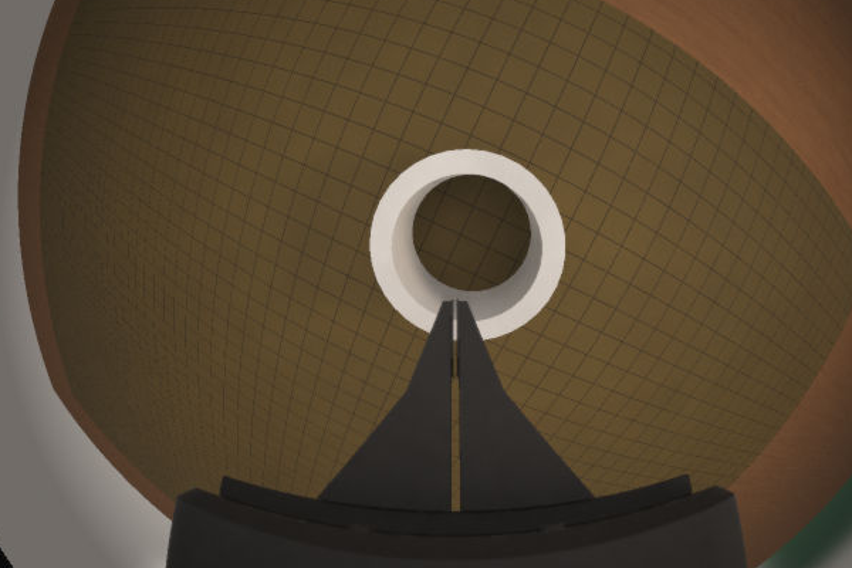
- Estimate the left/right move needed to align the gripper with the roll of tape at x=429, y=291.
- 1.5 centimeters left
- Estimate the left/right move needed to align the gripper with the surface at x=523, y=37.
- 4.4 centimeters right
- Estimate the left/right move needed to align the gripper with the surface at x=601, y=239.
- 9.5 centimeters right
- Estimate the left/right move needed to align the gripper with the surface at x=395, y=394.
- 4.8 centimeters left
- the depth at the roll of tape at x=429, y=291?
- Approx. 19.8 centimeters
